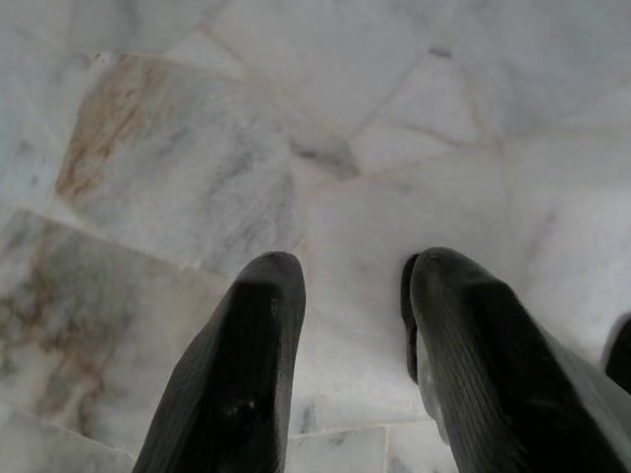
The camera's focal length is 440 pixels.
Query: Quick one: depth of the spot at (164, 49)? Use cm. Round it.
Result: approx. 72 cm
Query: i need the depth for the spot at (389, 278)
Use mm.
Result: approx. 664 mm
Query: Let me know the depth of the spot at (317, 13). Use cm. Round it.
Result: approx. 69 cm
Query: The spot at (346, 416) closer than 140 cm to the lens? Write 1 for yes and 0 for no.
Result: 1
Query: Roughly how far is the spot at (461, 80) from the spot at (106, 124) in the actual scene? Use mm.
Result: approx. 579 mm
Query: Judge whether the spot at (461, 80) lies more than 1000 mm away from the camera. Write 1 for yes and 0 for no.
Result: 0
